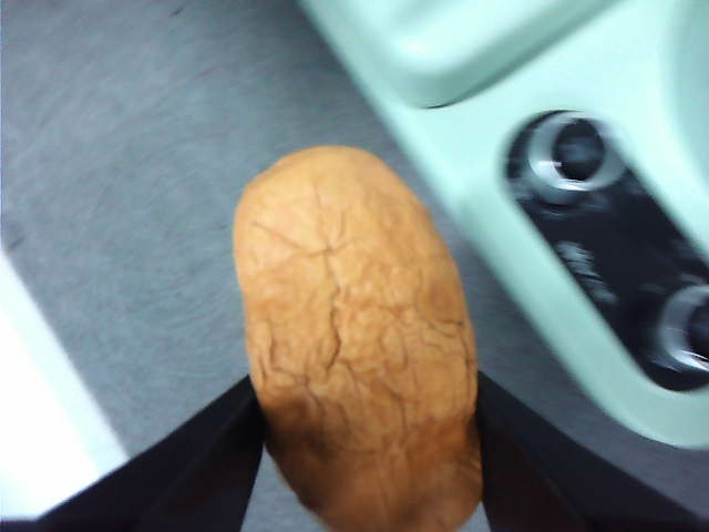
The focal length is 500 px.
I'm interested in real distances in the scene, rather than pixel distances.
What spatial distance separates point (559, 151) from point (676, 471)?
0.582 ft

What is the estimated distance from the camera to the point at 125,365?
0.884 feet

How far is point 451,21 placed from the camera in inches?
7.54

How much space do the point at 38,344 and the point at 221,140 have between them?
0.149 metres

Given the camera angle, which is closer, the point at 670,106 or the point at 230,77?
the point at 670,106

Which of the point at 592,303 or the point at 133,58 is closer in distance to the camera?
the point at 592,303

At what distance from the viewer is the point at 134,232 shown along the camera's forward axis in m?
0.279

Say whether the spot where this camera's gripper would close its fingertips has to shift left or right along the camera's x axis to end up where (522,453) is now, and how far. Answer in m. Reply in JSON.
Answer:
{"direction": "right", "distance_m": 0.025}

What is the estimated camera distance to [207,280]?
0.273 metres

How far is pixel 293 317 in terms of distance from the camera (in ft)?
0.315

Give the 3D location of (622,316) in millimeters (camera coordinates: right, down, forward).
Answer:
(106, 21, 206)

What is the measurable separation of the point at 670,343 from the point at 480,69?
131 mm

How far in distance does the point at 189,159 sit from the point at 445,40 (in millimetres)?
160

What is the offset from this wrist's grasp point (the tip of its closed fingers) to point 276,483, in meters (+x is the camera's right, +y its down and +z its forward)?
(-0.045, 0.082, 0.133)

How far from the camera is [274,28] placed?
0.952 feet

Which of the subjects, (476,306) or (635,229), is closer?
(635,229)

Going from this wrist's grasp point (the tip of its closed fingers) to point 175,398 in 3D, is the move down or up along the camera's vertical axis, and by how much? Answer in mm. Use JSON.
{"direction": "down", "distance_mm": 42}

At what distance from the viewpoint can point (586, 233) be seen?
0.694 ft

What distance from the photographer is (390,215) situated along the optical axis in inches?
4.01

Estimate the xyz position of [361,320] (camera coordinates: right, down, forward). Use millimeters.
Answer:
(0, 11, 94)

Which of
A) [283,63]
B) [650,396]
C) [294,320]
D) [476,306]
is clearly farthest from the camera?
[283,63]

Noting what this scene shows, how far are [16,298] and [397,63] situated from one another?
0.789 ft

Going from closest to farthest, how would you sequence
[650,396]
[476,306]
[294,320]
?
[294,320], [650,396], [476,306]

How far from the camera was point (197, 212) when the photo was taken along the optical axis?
0.279m

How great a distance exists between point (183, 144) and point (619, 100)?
0.224 metres

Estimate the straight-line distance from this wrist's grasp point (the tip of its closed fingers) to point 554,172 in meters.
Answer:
0.124

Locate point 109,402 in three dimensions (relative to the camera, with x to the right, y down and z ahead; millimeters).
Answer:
(-135, 74, 267)
